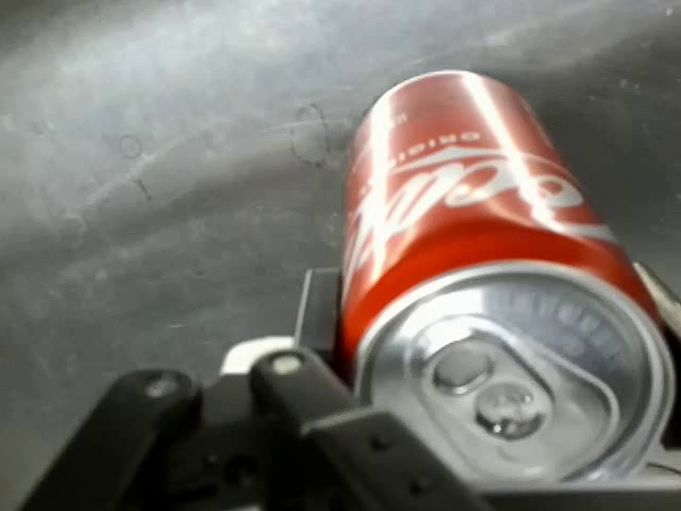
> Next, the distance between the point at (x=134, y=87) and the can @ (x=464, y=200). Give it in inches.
approx. 4.8 in
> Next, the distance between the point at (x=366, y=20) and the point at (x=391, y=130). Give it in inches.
approx. 1.7 in
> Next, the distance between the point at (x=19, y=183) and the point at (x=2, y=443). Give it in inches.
approx. 3.6 in
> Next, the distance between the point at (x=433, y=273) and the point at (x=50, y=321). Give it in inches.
approx. 6.5 in
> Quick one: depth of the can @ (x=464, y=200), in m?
approx. 0.142 m
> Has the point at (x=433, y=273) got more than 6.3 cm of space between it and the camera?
yes
